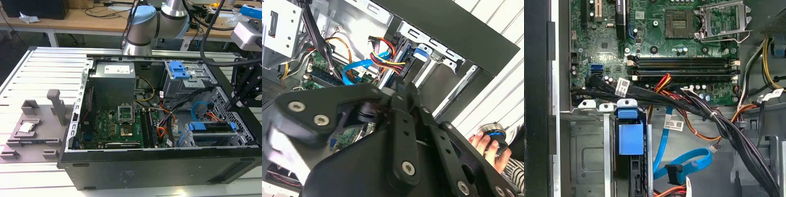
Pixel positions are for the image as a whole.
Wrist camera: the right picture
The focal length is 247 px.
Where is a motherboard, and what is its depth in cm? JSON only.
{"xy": [679, 38], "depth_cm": 36.2}
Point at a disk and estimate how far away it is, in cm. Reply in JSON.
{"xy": [630, 138], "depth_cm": 21.4}
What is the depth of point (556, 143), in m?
0.201
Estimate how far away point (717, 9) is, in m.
0.366
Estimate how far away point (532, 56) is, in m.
0.195
